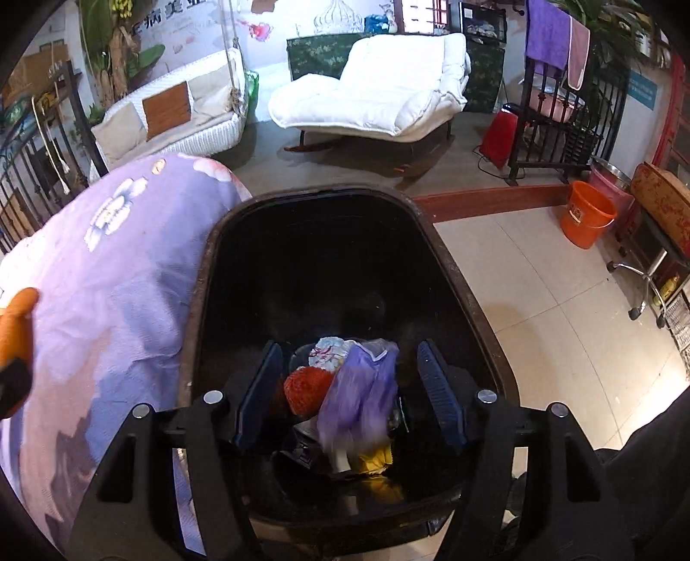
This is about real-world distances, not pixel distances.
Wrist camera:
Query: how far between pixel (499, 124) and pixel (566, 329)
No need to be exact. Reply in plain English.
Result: 1.09 metres or so.
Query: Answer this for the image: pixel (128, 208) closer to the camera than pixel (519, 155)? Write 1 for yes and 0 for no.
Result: 1
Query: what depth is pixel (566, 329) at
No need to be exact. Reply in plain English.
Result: Depth: 0.75 metres.
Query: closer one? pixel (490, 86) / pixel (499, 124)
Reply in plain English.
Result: Pixel (499, 124) is nearer.
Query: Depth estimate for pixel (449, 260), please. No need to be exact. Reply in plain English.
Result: 0.21 metres, roughly.
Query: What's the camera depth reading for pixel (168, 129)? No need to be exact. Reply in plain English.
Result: Roughly 1.24 metres.
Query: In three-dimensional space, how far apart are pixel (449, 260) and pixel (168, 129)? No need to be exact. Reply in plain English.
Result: Just about 1.92 metres.
